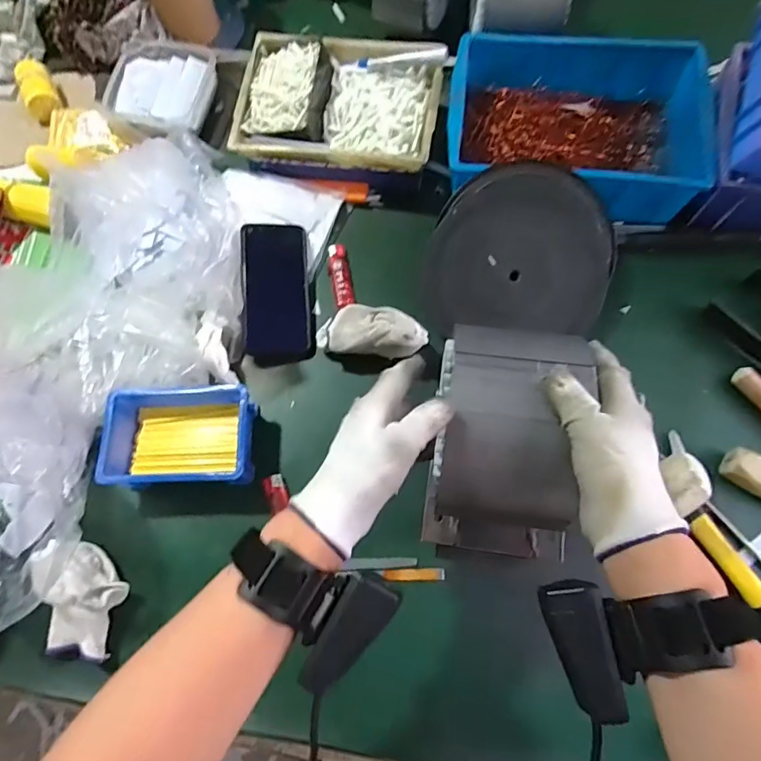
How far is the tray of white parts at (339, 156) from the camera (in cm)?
63.2
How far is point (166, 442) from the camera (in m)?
0.497
